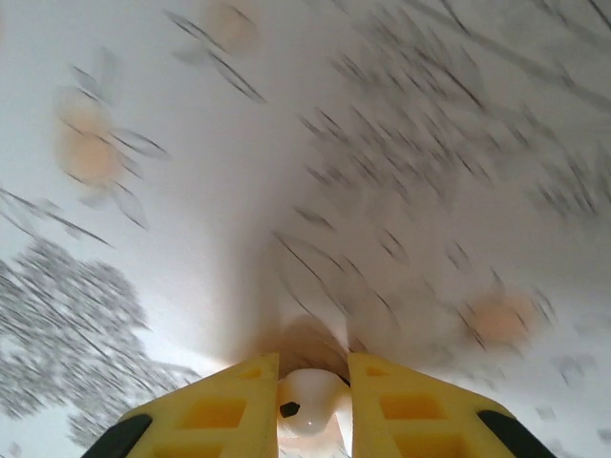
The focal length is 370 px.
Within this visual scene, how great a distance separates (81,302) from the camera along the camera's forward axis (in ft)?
0.31

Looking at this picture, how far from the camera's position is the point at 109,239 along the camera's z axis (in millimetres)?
89

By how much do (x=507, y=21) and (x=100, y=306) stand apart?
11.2 centimetres

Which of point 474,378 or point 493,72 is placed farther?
point 474,378

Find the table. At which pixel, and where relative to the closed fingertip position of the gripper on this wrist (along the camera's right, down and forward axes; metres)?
(239, 191), offset (-0.017, -0.044, -0.009)

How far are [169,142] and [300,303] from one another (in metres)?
0.05

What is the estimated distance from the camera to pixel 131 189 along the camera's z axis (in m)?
0.09

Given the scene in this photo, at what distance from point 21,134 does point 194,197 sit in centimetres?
4.1

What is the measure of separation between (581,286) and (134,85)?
0.11 meters

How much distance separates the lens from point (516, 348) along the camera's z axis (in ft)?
0.31

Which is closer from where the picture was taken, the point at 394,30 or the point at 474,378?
the point at 394,30

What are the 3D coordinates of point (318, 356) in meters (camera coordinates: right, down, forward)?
(0.003, 0.033, 0.096)

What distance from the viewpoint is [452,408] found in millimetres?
64

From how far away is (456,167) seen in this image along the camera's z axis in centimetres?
8.0

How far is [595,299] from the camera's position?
88 mm

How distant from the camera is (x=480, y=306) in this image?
0.09 m

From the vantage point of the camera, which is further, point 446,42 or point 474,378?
point 474,378

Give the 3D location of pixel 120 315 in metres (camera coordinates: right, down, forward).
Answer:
(-0.048, 0.022, 0.095)
